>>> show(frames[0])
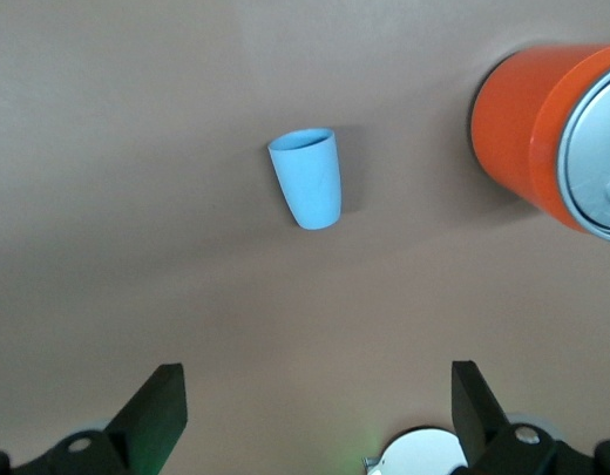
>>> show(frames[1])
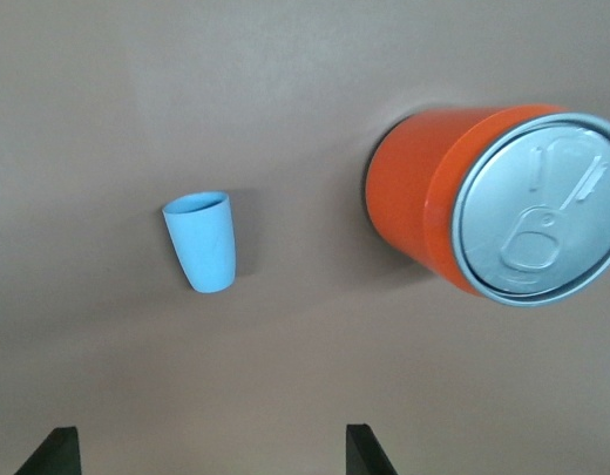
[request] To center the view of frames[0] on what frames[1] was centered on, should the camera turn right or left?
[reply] right
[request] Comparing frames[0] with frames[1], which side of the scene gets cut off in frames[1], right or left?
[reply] left
